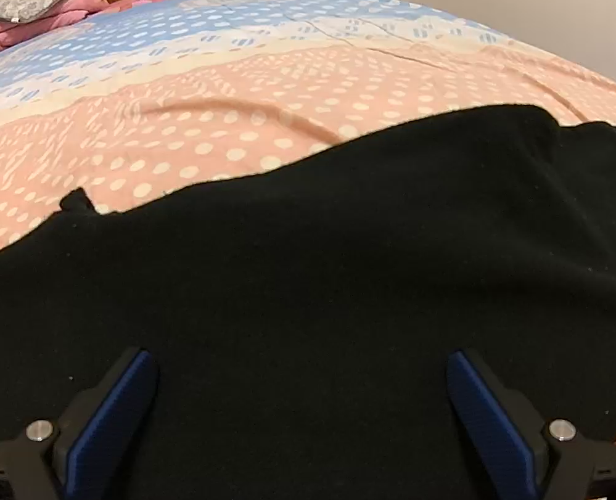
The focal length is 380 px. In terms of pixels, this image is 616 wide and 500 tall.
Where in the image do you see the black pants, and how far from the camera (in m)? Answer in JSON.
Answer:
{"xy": [310, 270], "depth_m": 0.123}

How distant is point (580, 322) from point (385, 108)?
0.546 feet

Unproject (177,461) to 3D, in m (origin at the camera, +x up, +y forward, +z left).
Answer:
(-0.057, 0.087, 0.035)

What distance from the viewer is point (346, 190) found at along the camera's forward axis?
0.453 feet

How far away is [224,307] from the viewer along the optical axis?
119mm

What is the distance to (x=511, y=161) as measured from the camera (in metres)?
0.150

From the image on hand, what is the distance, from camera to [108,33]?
25.33 inches

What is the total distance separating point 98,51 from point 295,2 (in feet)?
1.621

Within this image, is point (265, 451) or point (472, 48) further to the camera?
point (472, 48)

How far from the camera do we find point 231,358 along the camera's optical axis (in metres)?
0.110

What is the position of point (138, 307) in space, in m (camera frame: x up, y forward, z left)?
(-0.020, 0.120, 0.058)

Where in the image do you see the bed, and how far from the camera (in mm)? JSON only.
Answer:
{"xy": [248, 122], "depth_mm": 207}

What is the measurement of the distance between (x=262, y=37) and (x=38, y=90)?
32.1cm

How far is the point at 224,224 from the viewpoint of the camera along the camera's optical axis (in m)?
0.128

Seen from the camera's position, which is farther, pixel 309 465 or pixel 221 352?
pixel 221 352

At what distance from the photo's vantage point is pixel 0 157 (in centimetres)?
25.5

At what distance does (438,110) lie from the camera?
0.733 feet

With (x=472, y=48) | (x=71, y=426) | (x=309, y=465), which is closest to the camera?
(x=71, y=426)

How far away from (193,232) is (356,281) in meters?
0.058
